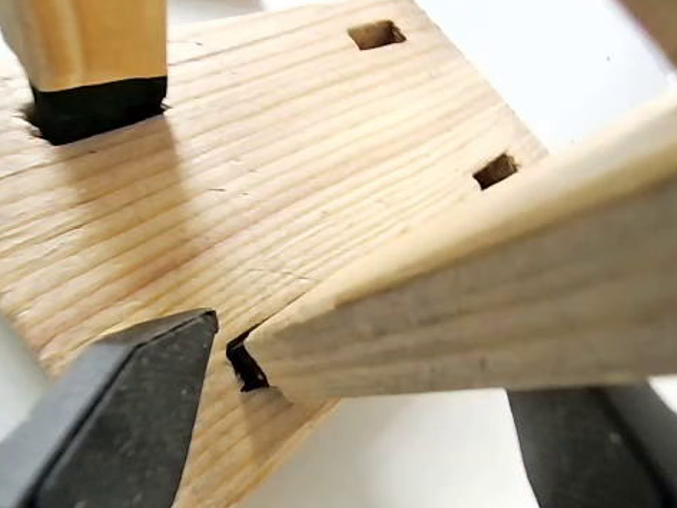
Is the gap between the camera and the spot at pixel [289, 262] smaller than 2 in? No
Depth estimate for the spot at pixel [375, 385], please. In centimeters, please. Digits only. 8.4
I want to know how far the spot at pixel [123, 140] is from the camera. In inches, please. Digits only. 5.1
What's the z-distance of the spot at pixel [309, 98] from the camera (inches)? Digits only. 6.5
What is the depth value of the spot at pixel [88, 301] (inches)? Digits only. 4.1
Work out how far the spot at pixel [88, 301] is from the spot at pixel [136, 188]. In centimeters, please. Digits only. 3.5
